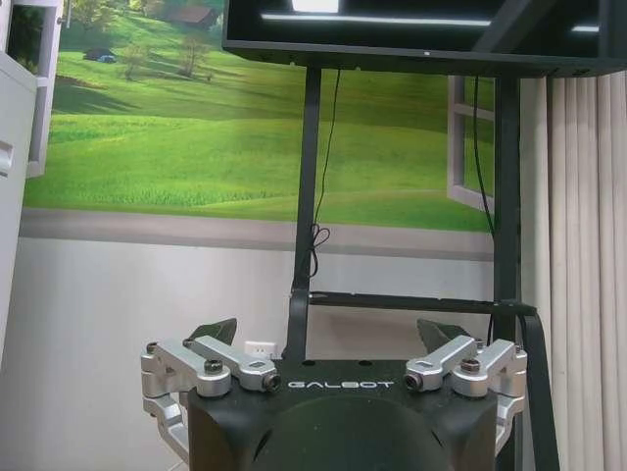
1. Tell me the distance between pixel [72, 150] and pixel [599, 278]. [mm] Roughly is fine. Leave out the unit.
1447
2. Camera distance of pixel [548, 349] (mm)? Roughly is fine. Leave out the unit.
930
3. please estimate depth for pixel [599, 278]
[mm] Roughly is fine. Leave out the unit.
956
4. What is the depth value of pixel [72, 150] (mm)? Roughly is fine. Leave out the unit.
1078
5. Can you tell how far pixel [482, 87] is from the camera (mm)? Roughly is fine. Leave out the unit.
1130
